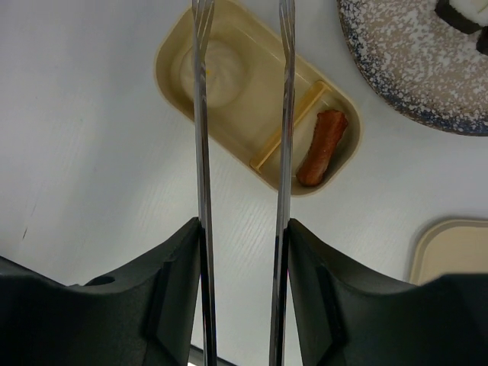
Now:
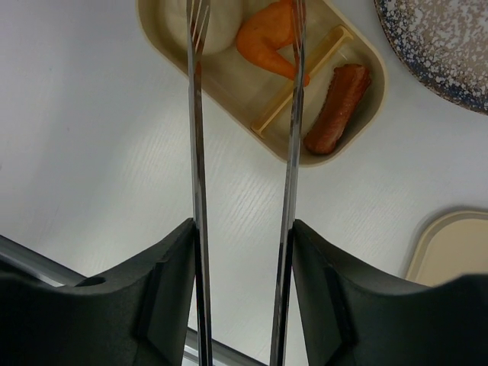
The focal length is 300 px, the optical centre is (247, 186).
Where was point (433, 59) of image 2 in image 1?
[405, 91]
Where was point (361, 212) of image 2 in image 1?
[360, 227]
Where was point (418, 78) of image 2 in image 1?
[394, 107]
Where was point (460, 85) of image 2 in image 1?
[430, 110]
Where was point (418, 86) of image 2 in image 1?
[394, 115]
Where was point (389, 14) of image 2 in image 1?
[363, 58]
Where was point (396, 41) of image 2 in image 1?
[371, 79]
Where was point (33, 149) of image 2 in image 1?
[64, 189]
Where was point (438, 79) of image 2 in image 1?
[411, 107]
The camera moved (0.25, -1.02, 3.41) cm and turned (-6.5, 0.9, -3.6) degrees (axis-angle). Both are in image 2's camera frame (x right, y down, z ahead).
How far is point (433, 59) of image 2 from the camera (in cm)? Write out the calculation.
In image 1: (405, 91)
Lens distortion: small
Without the rotation = (405, 91) rotated by (6.5, -0.9, 3.6) degrees = (412, 64)
Shift in x = 412 - 433 = -21 px
Pixels from centre = 412 - 247 = 165 px
Depth = (focal length * move right - pixels from centre * move ahead) / shift = (300 * 0.25 - 165 * 3.41) / (-21) = (75 - 562.65) / (-21) = -487.65 / (-21) = 23.2 cm
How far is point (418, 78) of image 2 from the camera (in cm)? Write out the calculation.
In image 1: (394, 107)
Lens distortion: small
Without the rotation = (394, 107) rotated by (6.5, -0.9, 3.6) degrees = (399, 80)
Shift in x = 399 - 418 = -19 px
Pixels from centre = 399 - 247 = 152 px
Depth = (focal length * move right - pixels from centre * move ahead) / shift = (300 * 0.25 - 152 * 3.41) / (-19) = (75 - 518.32) / (-19) = -443.32 / (-19) = 23.3 cm
